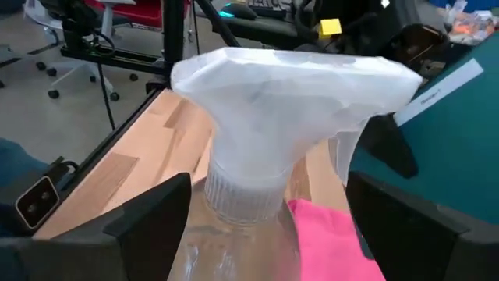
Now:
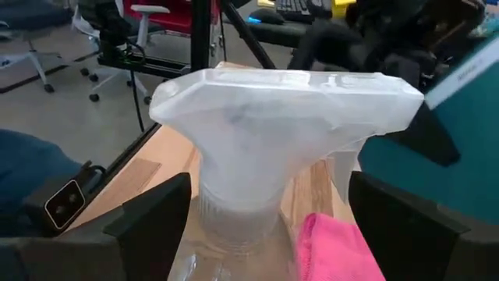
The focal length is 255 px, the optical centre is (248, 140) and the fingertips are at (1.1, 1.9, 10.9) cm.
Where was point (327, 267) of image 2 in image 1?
[311, 248]
